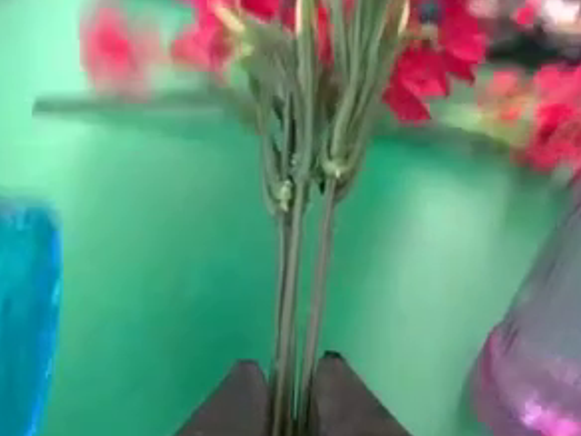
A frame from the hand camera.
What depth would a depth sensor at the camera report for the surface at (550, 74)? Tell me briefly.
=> Maybe 45.2 centimeters.
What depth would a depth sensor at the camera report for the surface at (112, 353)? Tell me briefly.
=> Maybe 23.8 centimeters.
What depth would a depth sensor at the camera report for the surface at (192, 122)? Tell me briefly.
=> Maybe 39.9 centimeters.
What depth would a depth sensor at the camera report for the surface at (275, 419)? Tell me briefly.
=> Maybe 8.6 centimeters.
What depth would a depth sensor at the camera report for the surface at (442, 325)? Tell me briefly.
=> Maybe 28.3 centimeters.
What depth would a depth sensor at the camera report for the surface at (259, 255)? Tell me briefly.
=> Maybe 30.2 centimeters.
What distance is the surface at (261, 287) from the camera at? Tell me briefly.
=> Approximately 28.4 centimeters.
